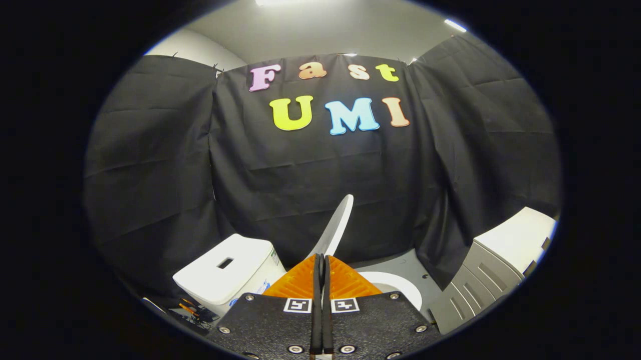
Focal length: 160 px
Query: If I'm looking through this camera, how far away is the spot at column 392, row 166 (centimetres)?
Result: 111.6 centimetres
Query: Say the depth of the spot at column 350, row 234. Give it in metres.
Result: 1.148 metres
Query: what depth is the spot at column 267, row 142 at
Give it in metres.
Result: 1.117 metres
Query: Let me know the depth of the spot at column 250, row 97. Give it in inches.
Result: 42.1 inches
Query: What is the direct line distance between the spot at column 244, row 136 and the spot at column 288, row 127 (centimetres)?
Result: 34.8 centimetres
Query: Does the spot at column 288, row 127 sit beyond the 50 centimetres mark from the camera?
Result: yes
